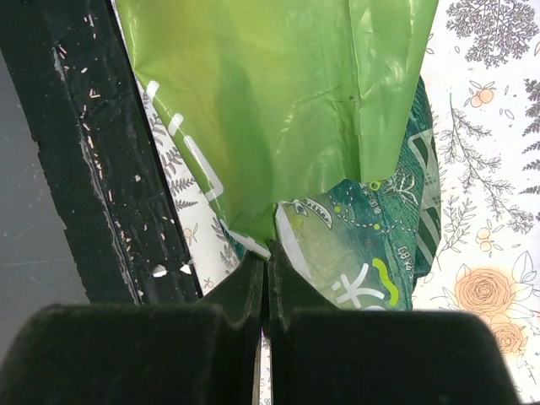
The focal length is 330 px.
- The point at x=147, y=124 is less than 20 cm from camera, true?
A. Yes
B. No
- B. No
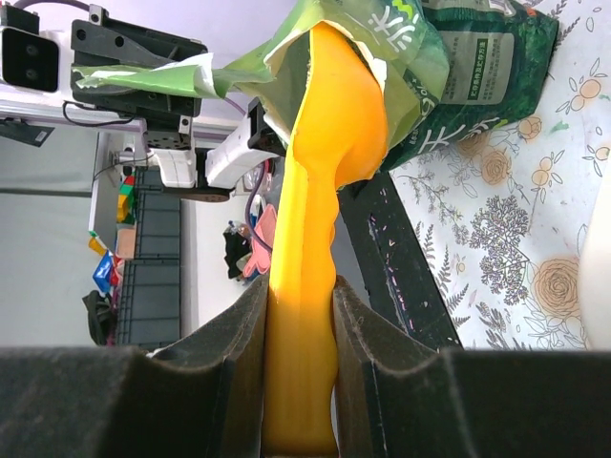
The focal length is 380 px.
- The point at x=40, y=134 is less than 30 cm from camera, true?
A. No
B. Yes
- A. No
